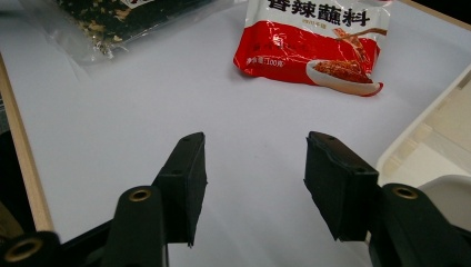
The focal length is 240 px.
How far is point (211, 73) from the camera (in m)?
0.25
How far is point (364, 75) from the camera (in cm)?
23.3
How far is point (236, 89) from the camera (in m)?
0.24
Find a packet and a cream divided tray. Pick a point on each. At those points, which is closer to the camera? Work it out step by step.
Packet: at (311, 41), depth ≈ 25.0 cm
Cream divided tray: at (424, 161), depth ≈ 19.2 cm
Compare the depths: 19.2 < 25.0
Answer: cream divided tray
